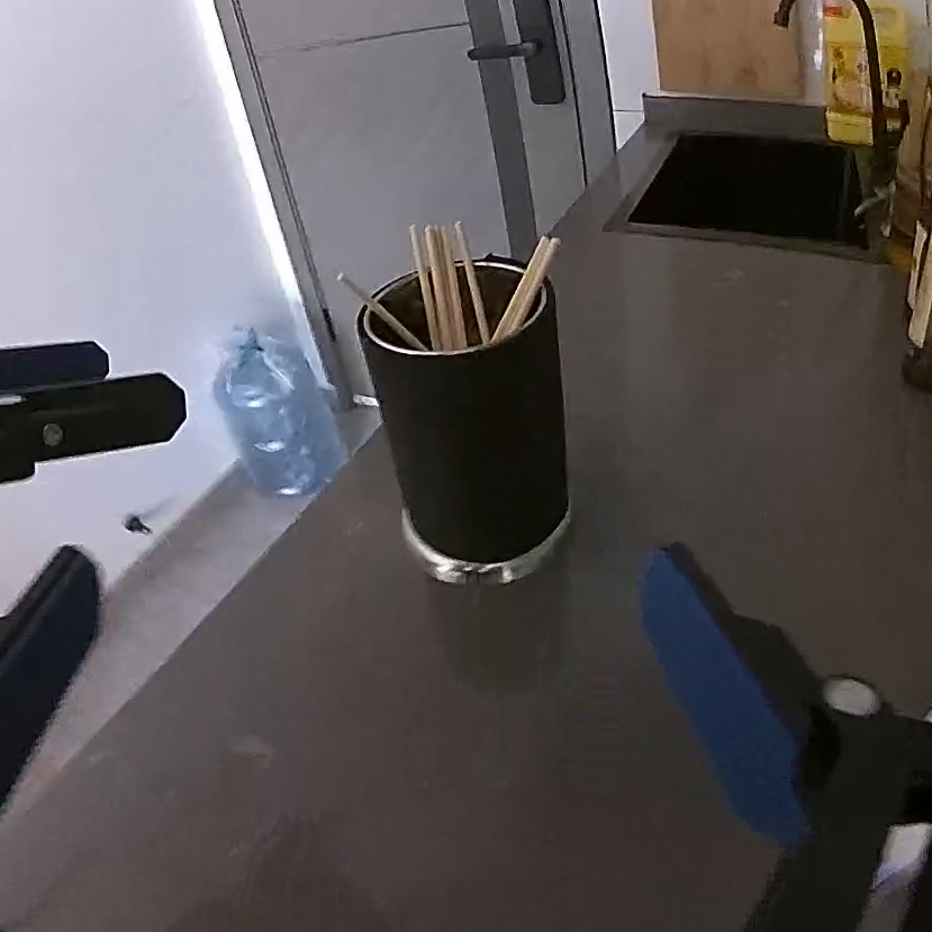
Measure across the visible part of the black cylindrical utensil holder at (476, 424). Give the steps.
Real span ≈ 9.8 cm
Opposite edges: (392, 451), (563, 427)
Apparent span = √((563 - 392)² + (451 - 427)²) = 173 px
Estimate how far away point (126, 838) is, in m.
0.30
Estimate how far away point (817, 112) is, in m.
0.92
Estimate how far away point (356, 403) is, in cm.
214.1
